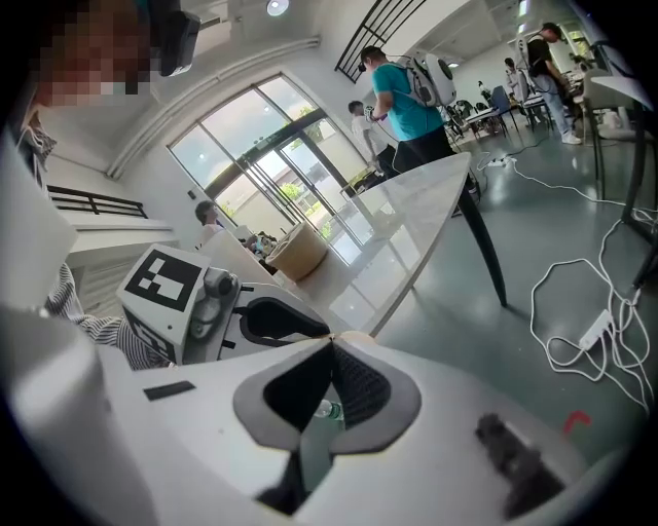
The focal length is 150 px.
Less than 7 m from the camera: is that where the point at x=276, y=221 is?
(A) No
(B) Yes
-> (B) Yes
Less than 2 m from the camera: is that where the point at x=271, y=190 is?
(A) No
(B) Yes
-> (A) No
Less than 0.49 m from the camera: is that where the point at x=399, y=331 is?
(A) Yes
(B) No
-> (B) No
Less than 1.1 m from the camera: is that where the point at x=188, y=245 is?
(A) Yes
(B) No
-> (B) No
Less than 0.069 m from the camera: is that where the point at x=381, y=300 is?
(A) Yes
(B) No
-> (B) No
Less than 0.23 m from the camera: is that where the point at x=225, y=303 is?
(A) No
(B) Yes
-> (B) Yes
